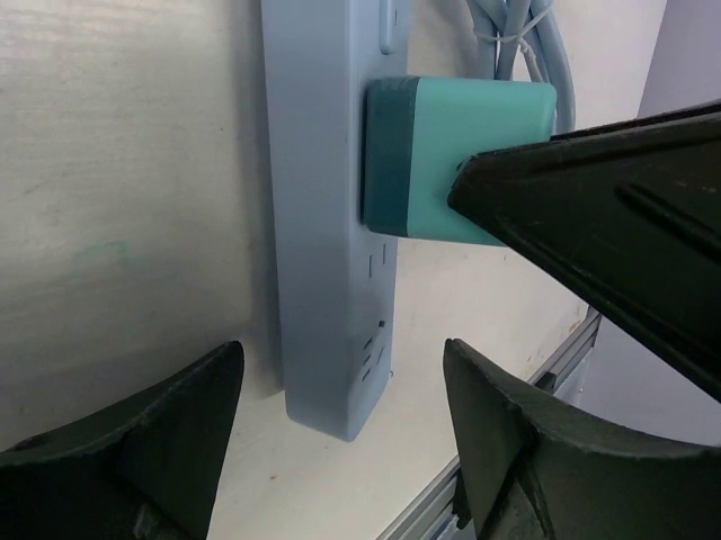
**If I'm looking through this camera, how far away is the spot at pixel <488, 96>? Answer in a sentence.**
Its depth is about 101 millimetres.

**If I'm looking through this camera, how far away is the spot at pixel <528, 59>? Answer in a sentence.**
Its depth is about 181 millimetres.

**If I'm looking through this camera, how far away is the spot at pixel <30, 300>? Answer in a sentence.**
Its depth is about 101 millimetres.

